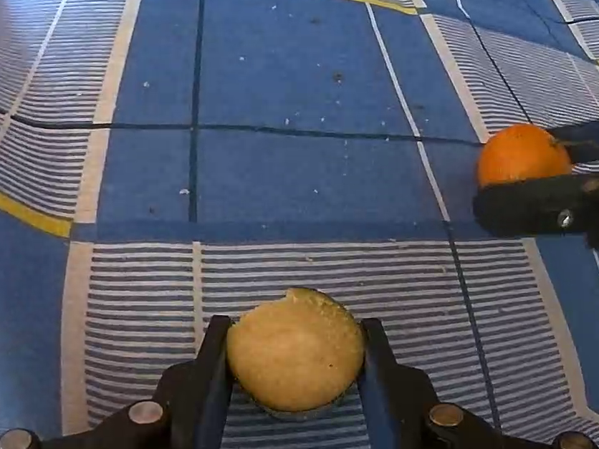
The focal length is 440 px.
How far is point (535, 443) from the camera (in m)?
0.068
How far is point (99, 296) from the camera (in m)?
0.123
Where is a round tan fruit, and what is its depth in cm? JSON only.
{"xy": [295, 356], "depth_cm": 9.9}
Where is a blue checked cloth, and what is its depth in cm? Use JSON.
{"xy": [297, 88], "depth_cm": 18.9}
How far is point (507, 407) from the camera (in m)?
0.127
